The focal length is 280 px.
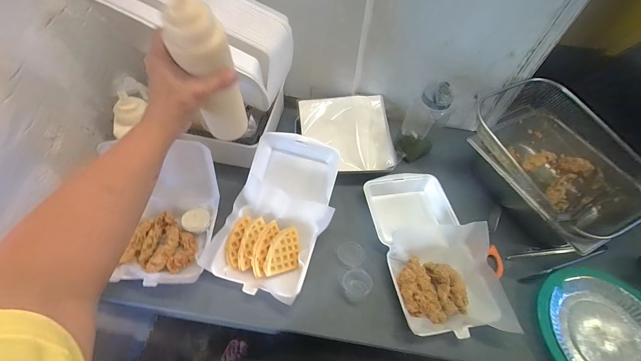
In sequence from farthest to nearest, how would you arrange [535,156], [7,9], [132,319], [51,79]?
[132,319] → [535,156] → [51,79] → [7,9]

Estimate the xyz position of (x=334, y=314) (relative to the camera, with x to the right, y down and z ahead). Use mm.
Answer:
(28, 257, 528)

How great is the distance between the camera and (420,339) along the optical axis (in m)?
0.498

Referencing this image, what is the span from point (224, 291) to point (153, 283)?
127 millimetres

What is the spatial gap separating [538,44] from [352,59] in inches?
16.15

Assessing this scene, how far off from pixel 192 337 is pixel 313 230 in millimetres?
841

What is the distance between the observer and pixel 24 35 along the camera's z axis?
50.0 centimetres

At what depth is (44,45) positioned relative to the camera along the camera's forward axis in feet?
1.758

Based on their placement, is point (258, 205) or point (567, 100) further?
point (567, 100)

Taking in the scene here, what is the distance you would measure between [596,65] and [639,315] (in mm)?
942

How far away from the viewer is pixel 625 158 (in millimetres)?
643

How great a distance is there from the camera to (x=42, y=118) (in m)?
0.560

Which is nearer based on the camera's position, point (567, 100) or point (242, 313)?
point (242, 313)

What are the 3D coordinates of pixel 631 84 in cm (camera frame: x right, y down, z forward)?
(102.7, -31.8, 90.8)

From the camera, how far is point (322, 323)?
0.524 m

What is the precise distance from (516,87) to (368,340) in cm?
70.2

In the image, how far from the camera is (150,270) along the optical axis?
0.520 meters

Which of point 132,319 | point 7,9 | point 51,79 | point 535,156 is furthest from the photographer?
point 132,319

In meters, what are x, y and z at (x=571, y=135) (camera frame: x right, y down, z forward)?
(0.605, -0.108, 0.664)

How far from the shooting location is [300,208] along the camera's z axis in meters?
0.597

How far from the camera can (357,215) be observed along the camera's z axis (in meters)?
0.624

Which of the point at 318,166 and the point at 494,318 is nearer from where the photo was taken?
the point at 494,318

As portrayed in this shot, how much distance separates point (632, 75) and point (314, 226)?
3.872ft
